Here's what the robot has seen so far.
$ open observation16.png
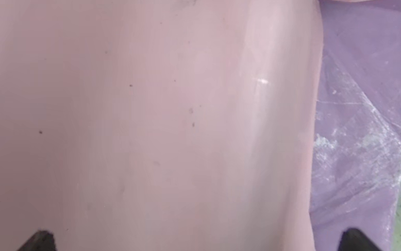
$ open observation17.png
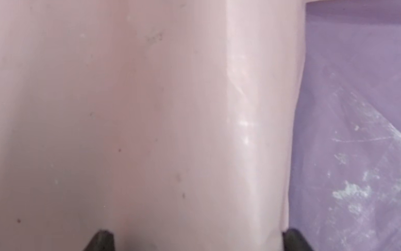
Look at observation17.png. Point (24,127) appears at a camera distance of 11.4cm.
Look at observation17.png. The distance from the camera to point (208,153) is 8.6cm.
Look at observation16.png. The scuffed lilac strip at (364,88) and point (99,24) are 13.1cm apart.
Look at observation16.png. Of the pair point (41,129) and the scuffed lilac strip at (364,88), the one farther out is the scuffed lilac strip at (364,88).
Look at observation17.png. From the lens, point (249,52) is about 8.4cm away.
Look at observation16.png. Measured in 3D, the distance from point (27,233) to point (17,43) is 6.4cm.
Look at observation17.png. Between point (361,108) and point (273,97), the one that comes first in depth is point (273,97).
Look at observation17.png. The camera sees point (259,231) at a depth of 8.5cm.
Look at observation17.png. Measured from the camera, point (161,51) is 9.0cm away.
